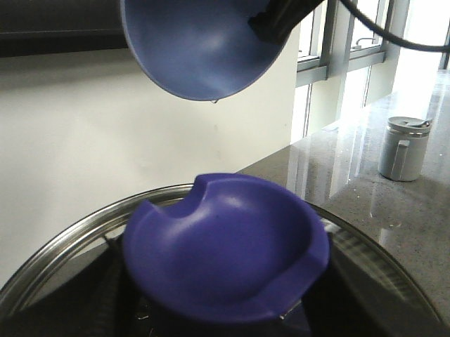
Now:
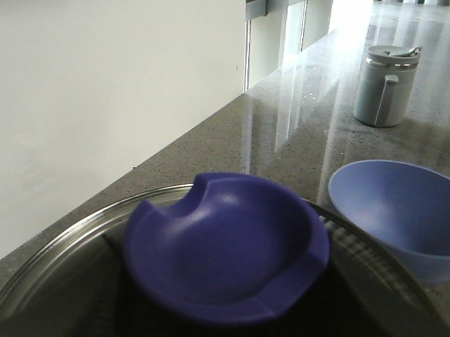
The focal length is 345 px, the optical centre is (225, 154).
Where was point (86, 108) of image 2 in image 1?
[178, 146]
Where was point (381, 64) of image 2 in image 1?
[398, 131]
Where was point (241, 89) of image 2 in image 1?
[289, 142]
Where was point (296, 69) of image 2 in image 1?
[340, 129]
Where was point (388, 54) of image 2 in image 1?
[405, 124]
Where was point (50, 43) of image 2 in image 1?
[165, 108]
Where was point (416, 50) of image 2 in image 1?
[427, 123]
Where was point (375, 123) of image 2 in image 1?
[391, 177]
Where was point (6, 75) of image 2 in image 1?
[141, 124]
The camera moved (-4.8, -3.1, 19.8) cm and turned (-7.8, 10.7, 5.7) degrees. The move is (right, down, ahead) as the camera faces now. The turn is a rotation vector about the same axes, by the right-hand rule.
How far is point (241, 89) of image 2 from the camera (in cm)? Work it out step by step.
In image 1: (289, 142)
Lens distortion: small
Without the rotation = (289, 142) rotated by (7.8, -10.7, -5.7) degrees = (220, 92)
Shift in x = 220 - 241 = -21 px
Pixels from centre = 220 - 225 = -5 px
Depth = (focal length * move right - pixels from centre * move ahead) / shift = (345 * (-4.8) - (-5) * 19.8) / (-21) = (-1656 - (-99)) / (-21) = -1557 / (-21) = 74.1 cm
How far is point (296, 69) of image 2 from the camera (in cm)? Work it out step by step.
In image 1: (340, 129)
Lens distortion: small
Without the rotation = (340, 129) rotated by (7.8, -10.7, -5.7) degrees = (268, 75)
Shift in x = 268 - 296 = -28 px
Pixels from centre = 268 - 225 = 43 px
Depth = (focal length * move right - pixels from centre * move ahead) / shift = (345 * (-4.8) - 43 * 19.8) / (-28) = (-1656 - 851.4) / (-28) = -2507.4 / (-28) = 89.5 cm
